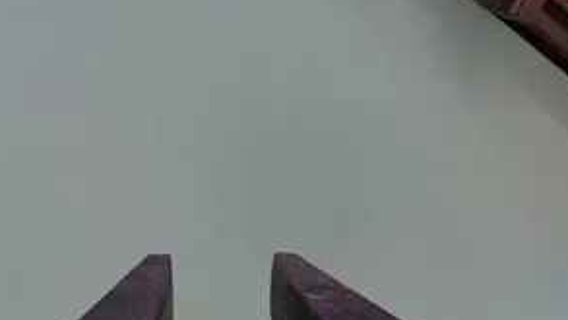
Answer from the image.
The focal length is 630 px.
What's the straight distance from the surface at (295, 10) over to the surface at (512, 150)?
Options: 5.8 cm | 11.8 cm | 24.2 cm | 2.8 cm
11.8 cm

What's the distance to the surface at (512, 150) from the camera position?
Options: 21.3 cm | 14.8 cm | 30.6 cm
30.6 cm

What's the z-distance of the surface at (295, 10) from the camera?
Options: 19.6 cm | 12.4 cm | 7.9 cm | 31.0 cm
31.0 cm

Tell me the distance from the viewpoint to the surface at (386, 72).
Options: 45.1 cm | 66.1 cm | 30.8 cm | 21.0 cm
30.8 cm

